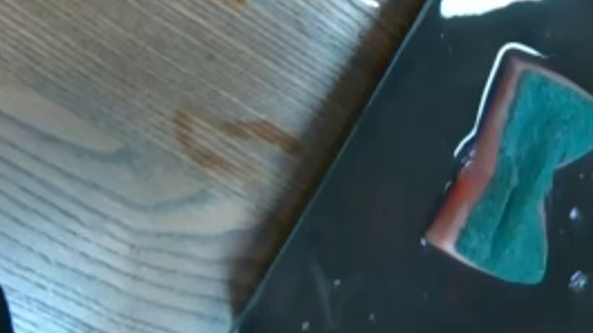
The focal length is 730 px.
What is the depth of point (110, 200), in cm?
31.8
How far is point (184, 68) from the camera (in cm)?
31.5
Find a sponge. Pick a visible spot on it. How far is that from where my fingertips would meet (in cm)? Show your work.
Where the fingertips would meet: at (358, 323), depth: about 9.5 cm
Sponge: at (544, 124), depth: about 34.1 cm
Forward = object depth - fingertip depth = 34.1 - 9.5 = 24.6 cm
Right of the fingertips: about 8.5 cm
Down from the fingertips: about -0.7 cm
Distance = sqrt(forward^2 + right^2 + down^2) = sqrt(24.6^2 + 8.5^2 + (-0.7)^2) = 26.0 cm
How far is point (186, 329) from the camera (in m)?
0.33
